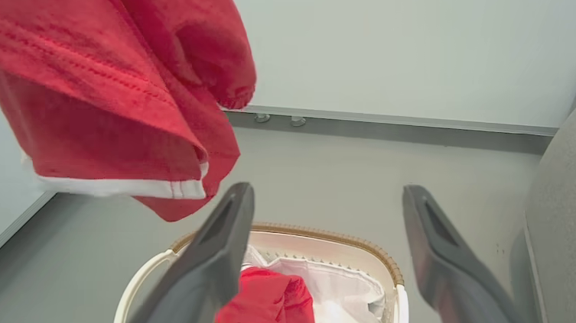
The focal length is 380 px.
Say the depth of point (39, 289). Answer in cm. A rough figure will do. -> 65
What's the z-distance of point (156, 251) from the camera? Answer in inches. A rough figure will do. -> 26
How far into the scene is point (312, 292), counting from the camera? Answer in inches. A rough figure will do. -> 20
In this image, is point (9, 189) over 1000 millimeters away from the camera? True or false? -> False.
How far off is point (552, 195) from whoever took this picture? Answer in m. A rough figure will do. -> 0.40
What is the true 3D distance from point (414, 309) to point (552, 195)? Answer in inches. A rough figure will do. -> 10
